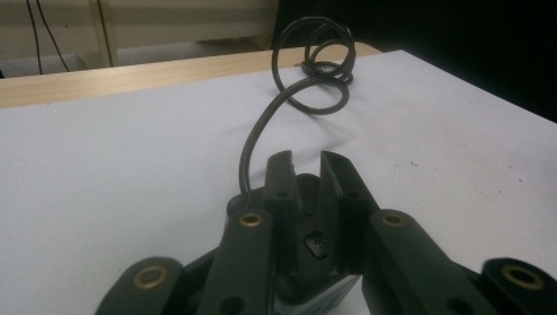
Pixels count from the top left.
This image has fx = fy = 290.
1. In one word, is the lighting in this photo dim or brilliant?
Dim
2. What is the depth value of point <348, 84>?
40.7 cm.
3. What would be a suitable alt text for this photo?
A robot gripper reaches over a dark object with a coiled cable on a table.
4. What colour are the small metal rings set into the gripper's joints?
Brass or gold
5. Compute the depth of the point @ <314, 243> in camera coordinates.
11.3 cm.
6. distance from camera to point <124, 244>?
17.2 cm.
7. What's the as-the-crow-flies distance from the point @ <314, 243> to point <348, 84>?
33.6 cm.
